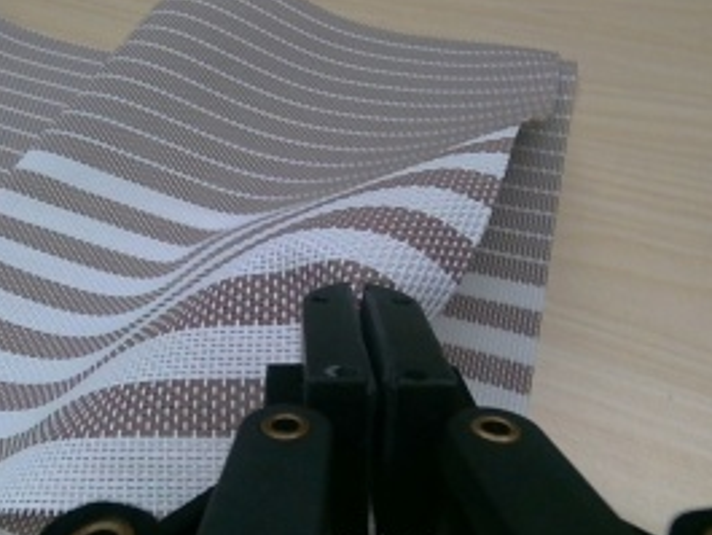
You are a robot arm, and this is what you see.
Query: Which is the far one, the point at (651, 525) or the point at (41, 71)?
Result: the point at (41, 71)
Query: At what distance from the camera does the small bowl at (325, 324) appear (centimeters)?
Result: not found
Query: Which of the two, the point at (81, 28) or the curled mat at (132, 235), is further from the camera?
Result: the point at (81, 28)
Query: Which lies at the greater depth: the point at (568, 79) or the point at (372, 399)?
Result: the point at (568, 79)
